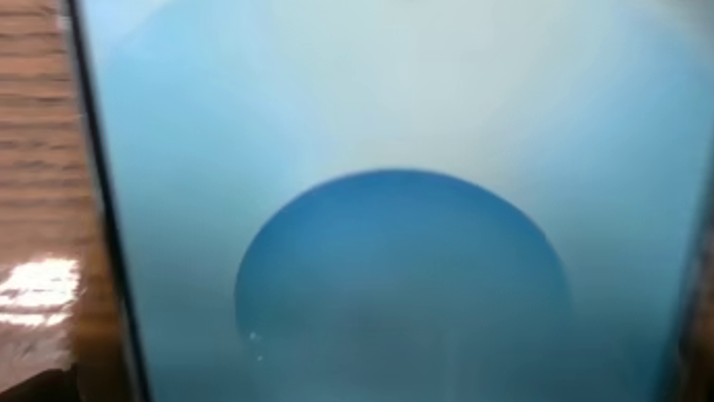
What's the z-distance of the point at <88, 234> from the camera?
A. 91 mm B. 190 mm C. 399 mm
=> A.
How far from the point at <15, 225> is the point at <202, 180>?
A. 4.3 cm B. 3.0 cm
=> B.
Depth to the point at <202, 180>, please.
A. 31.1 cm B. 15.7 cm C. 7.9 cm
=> C.
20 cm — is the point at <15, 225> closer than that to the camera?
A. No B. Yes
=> B.
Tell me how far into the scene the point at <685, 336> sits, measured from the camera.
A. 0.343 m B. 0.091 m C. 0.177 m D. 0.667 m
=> B.
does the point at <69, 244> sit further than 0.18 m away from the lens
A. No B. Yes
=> A.
